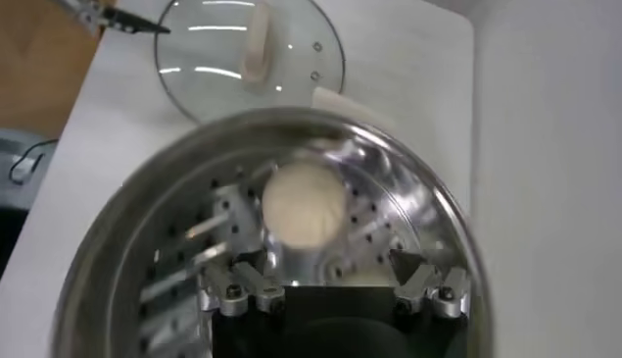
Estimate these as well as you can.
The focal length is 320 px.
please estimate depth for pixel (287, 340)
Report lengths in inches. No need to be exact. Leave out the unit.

5

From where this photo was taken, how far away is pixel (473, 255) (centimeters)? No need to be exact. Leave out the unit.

25

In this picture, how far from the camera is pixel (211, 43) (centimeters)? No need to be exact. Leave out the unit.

47

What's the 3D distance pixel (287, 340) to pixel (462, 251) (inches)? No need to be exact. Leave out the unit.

7

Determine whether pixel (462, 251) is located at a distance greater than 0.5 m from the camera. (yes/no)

no

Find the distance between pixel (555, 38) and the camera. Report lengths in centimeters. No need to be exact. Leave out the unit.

45

